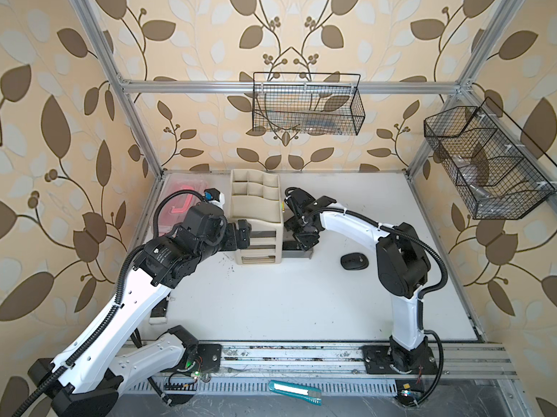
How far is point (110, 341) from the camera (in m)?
0.39
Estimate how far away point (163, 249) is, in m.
0.45
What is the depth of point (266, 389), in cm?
70.6
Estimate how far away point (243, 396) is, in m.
0.70
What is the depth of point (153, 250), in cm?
45.4
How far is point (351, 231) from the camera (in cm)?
60.0
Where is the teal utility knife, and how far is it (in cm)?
(313, 395), 68.4 cm
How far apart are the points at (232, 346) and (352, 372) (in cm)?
34.3
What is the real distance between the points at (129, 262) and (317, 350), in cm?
60.0
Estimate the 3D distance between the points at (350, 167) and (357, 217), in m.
0.69
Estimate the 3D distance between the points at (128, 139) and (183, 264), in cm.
82.9
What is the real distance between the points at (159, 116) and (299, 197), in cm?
67.0
